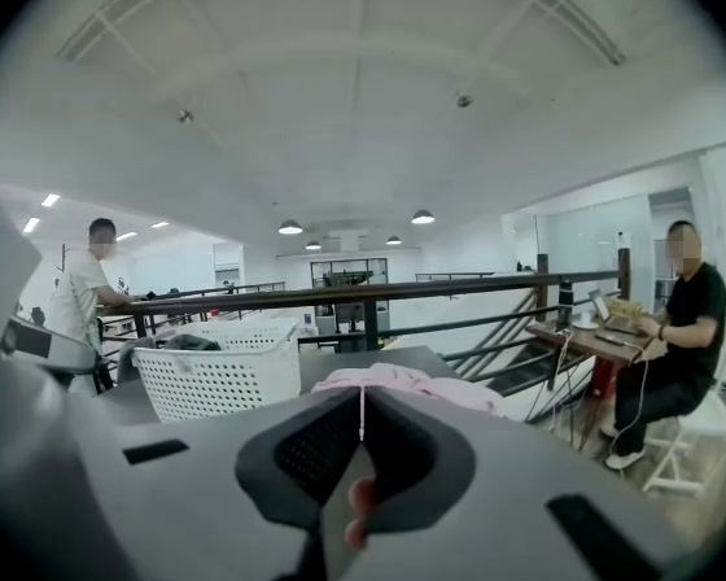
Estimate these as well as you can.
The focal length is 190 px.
Input: Work out which of the spot at pixel (270, 186) and the spot at pixel (434, 157) is closer to the camera.
Output: I'd say the spot at pixel (434, 157).
Input: Range to the spot at pixel (455, 117)? A rough figure will do.
Output: Looks like 2.4 metres.
Input: Is the spot at pixel (236, 308) farther from the camera than the spot at pixel (394, 127), or is it the other way around?
Output: The spot at pixel (394, 127), by depth.
Input: What is the depth value of the spot at pixel (390, 158)? A rough figure will do.
Output: I'd say 3.6 metres.
Input: Length of the straight line joining the spot at pixel (236, 308) and the spot at pixel (455, 117)? A rough figure will do.
Output: Somewhere around 3.9 metres.
Input: Estimate depth: the spot at pixel (202, 361). A rough figure will do.
Output: 0.3 metres from the camera.
